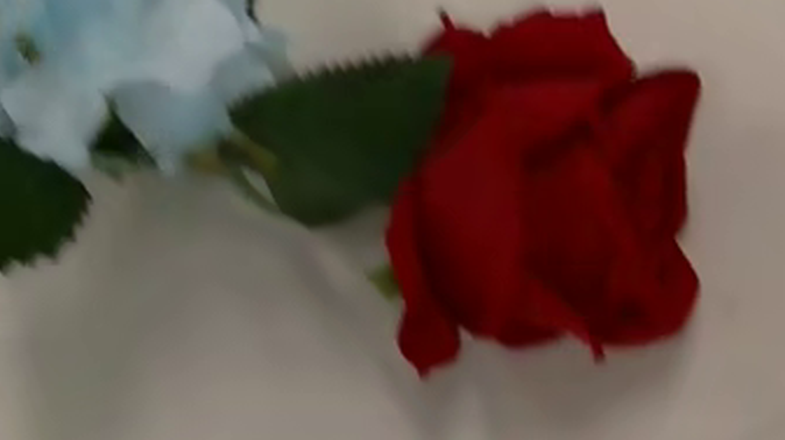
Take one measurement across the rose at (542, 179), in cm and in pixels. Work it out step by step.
Physical span ~ 8.1 cm
Edge pixels: (542, 10), (542, 341)
Span in the image = 341 - 10 = 331 px
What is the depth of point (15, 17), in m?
0.239
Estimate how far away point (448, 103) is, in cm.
20.3
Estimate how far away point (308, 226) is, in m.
0.281
